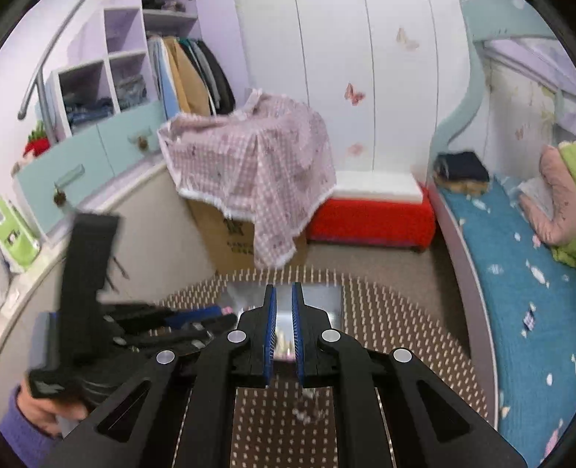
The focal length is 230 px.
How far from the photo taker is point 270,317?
0.302ft

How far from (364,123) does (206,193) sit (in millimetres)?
1012

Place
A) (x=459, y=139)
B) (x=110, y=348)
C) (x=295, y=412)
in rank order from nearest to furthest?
(x=110, y=348) → (x=295, y=412) → (x=459, y=139)

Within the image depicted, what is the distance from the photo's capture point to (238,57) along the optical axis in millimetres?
1068

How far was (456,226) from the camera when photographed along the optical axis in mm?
853

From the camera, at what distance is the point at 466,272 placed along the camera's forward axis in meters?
0.705

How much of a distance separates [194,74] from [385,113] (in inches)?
42.93

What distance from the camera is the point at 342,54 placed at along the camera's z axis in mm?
991

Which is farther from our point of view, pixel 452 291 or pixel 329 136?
pixel 329 136

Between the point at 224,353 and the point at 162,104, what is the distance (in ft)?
3.810

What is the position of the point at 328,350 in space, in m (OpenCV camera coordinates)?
(0.014, 0.040, 0.071)

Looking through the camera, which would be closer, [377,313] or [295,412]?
[295,412]

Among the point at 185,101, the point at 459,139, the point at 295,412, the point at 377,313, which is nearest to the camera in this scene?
the point at 295,412

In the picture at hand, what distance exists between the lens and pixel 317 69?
1089mm

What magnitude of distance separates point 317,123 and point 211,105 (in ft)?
1.924

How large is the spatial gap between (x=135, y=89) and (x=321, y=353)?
1205 mm

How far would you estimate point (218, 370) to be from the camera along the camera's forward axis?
0.060 metres

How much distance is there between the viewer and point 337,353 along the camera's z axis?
0.068m

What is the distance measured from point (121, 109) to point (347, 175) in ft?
4.254

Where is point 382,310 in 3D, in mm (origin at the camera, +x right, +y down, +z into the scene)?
(133, 106, 289)

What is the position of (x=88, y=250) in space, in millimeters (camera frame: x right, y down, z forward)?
(-91, 7, 74)

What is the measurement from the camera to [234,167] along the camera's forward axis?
0.755 meters

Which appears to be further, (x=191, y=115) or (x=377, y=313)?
(x=191, y=115)
